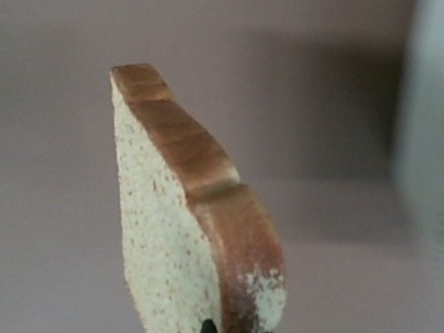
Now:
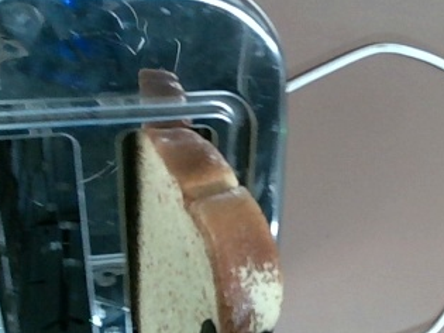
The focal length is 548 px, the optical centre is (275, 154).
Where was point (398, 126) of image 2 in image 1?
out of view
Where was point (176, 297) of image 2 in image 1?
moved
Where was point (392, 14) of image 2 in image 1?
out of view
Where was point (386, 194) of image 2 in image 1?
out of view
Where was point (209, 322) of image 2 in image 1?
on the gripper
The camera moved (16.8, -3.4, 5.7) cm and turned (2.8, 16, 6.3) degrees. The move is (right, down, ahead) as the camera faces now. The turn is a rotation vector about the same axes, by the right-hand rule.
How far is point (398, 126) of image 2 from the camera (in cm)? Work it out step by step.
Same point in image 1: out of view, so can't triangulate
Depth by eye ≈ 47.3 cm
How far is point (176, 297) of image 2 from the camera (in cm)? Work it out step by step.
Same point in image 1: it moved, so can't triangulate
Depth by eye ≈ 17.7 cm
